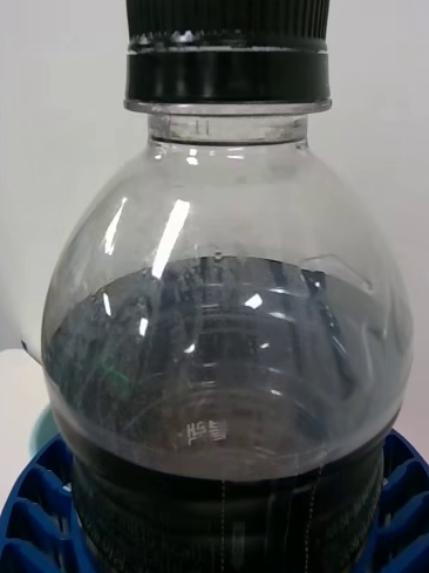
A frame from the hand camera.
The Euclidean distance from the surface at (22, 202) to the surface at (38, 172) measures 96 mm.
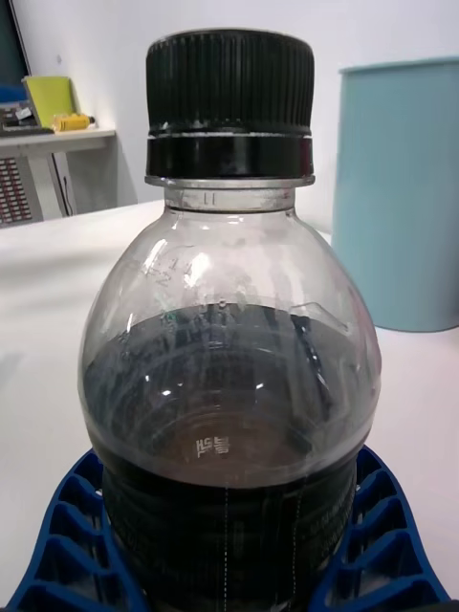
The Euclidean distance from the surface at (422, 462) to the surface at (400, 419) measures 36 mm.
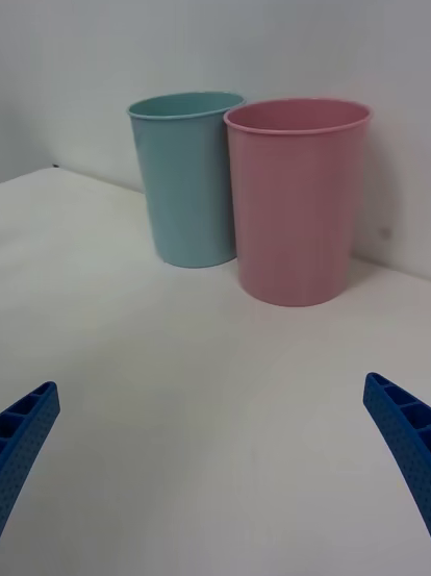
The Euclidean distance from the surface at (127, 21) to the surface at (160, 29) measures 80 mm.
